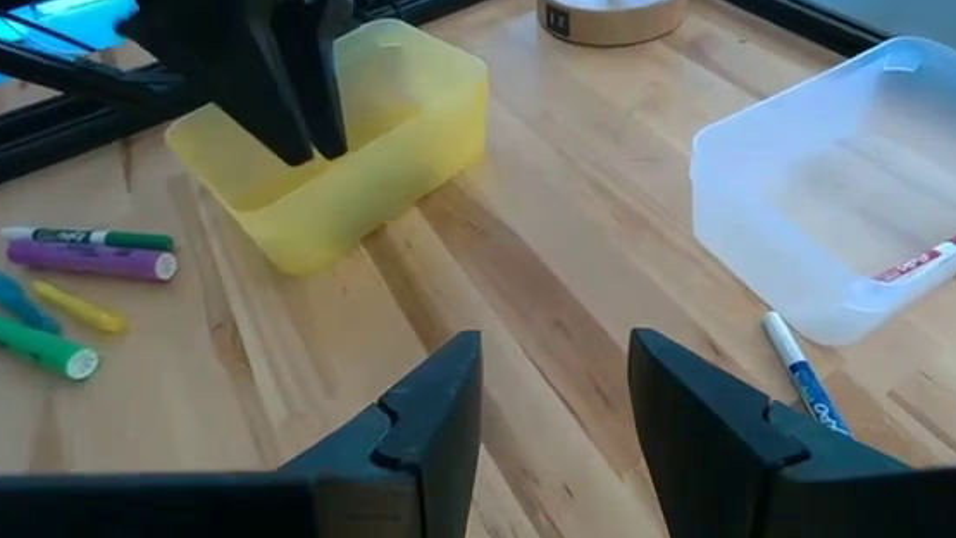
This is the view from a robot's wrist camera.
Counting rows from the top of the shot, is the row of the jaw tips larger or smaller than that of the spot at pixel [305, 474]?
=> smaller
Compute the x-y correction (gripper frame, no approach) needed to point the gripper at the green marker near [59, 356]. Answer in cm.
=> 26.5 centimetres left / 10.7 centimetres down
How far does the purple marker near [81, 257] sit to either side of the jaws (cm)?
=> 29.5 centimetres left
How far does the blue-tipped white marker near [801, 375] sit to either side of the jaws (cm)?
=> 13.2 centimetres right
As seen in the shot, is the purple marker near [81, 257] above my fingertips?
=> yes
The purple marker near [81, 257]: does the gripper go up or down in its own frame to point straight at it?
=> down
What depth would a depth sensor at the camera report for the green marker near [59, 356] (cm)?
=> around 31.0 centimetres
